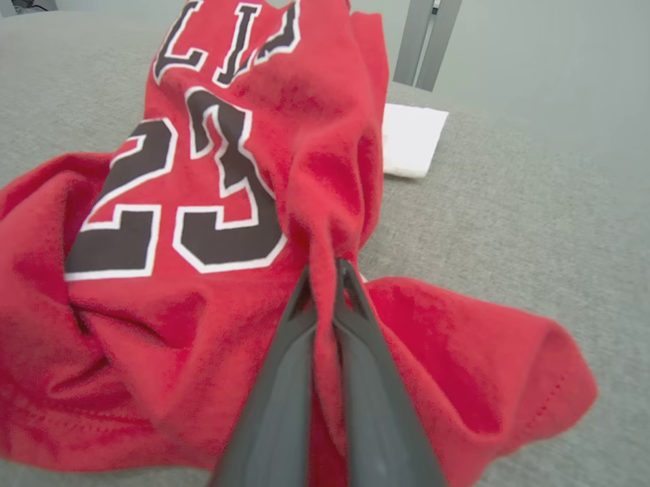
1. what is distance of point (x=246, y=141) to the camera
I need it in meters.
It's about 0.120 m away.
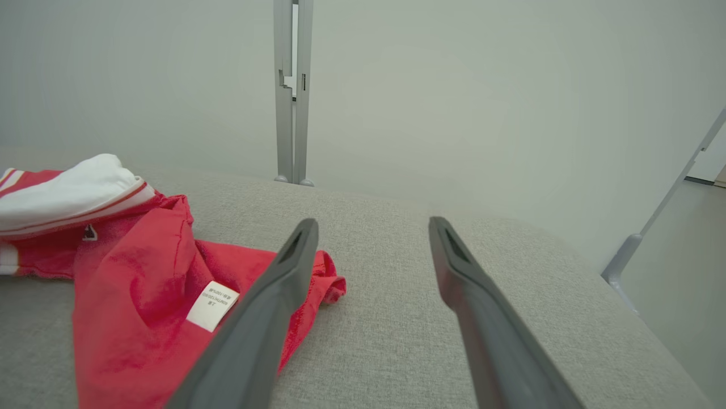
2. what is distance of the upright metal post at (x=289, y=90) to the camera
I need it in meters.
It's about 0.655 m away.
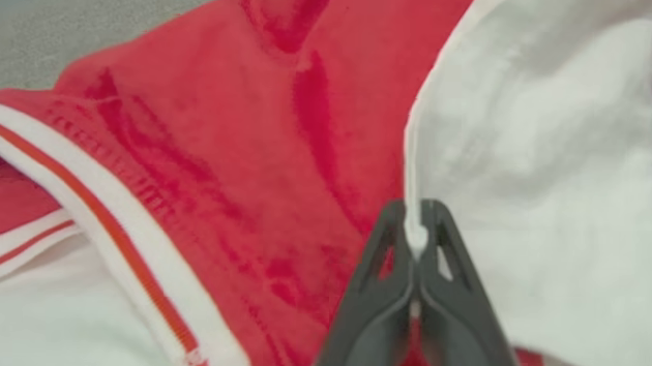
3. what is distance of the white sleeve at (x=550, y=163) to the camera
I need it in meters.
It's about 0.124 m away.
